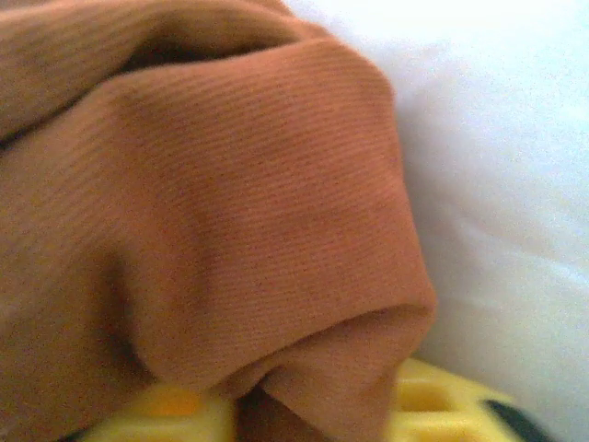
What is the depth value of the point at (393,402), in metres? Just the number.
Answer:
0.062
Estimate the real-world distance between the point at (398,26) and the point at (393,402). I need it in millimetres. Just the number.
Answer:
65
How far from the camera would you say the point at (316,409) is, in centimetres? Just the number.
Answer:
5.9
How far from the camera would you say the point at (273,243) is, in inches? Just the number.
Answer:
2.1
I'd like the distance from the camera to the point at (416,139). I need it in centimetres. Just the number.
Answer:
6.7
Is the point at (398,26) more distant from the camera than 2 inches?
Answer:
Yes.
